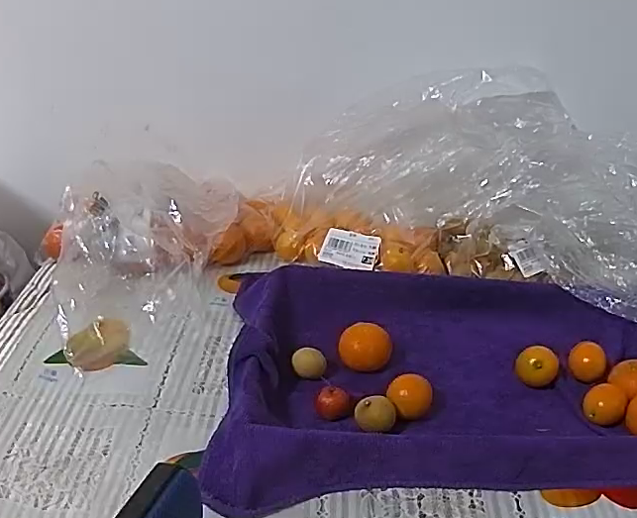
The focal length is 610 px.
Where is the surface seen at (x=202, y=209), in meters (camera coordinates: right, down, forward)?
(-0.112, -0.048, 0.579)

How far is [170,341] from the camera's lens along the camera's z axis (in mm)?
494

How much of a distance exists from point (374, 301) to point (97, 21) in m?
0.429

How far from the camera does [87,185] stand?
0.568 m

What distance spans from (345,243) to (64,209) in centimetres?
28.6

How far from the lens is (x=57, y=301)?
1.547ft

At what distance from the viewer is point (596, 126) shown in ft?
2.049

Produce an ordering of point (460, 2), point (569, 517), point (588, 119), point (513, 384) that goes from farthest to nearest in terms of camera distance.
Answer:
1. point (588, 119)
2. point (460, 2)
3. point (513, 384)
4. point (569, 517)

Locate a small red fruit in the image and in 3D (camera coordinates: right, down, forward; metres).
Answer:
(331, 402), at (0.007, 0.097, 0.407)

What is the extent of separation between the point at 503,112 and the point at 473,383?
30.8cm

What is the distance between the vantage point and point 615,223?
1.758ft

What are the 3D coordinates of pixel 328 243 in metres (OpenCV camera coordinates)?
(0.010, -0.016, 0.607)

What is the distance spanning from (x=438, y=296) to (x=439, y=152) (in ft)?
0.567

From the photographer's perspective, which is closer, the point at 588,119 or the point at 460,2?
the point at 460,2

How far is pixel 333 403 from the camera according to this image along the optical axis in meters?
0.407

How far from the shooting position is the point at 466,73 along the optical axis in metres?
0.611

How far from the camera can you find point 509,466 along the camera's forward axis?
35.3 cm

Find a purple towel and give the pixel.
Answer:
(468,437)

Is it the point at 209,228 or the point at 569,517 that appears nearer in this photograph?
the point at 569,517
